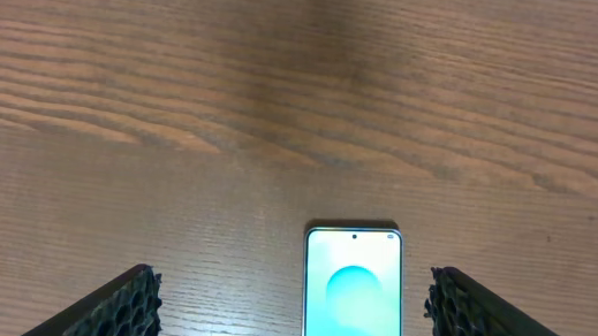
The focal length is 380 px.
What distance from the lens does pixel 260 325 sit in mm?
268

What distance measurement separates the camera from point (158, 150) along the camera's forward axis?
0.891 ft

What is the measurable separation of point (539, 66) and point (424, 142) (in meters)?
0.115

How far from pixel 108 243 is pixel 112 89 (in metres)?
0.112

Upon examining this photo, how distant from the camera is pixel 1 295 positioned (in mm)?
256

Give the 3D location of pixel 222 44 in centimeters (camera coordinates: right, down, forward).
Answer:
(-5.8, -9.4, 28.1)

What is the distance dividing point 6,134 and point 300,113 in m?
0.214

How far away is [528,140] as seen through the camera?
292 mm

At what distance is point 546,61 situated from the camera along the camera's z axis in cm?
29.8

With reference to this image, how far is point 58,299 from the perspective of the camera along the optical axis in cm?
25.9

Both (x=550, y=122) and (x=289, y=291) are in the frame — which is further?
(x=550, y=122)

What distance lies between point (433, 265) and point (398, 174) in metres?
0.072

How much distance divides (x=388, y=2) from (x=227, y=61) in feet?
0.445

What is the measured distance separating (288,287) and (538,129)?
0.228 meters

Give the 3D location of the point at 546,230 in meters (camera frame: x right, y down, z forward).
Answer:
(0.188, 0.048, 0.287)

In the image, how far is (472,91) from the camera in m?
0.292

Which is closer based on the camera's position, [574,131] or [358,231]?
[358,231]

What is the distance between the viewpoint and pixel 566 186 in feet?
0.954

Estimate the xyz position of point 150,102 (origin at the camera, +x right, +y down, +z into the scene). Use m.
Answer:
(-0.110, -0.048, 0.274)

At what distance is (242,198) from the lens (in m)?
0.273
